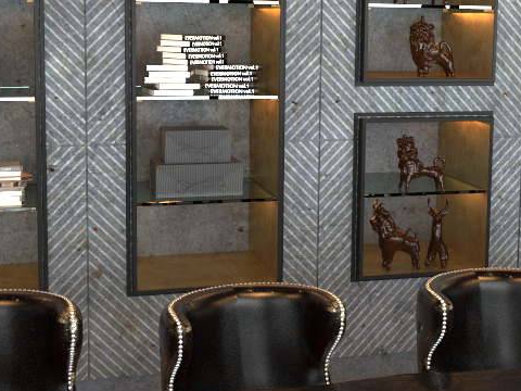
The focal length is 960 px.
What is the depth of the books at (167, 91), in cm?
456.0
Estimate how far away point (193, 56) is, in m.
4.57
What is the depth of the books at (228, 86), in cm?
465.9
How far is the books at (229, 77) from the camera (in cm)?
471.6
